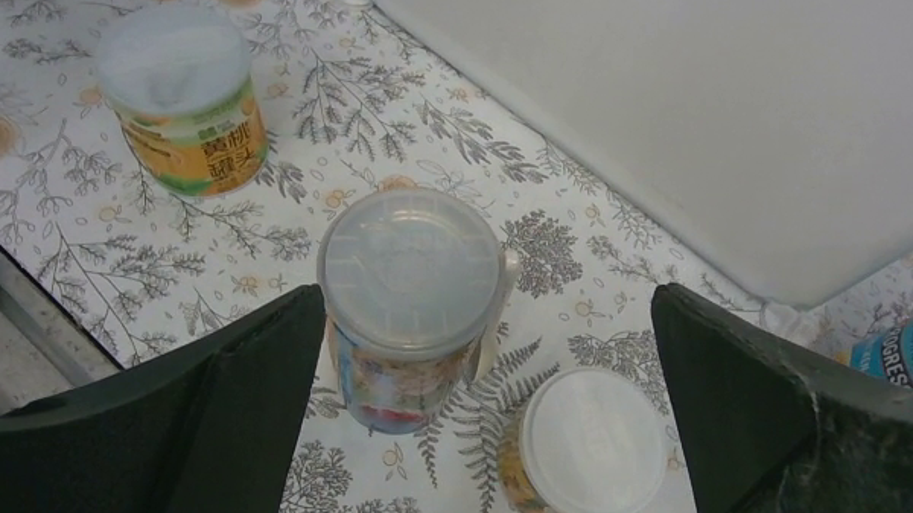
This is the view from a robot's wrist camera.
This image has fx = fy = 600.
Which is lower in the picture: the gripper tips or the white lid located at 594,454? The white lid located at 594,454
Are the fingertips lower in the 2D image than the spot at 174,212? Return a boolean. True
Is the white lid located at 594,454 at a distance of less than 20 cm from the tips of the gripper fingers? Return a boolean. True
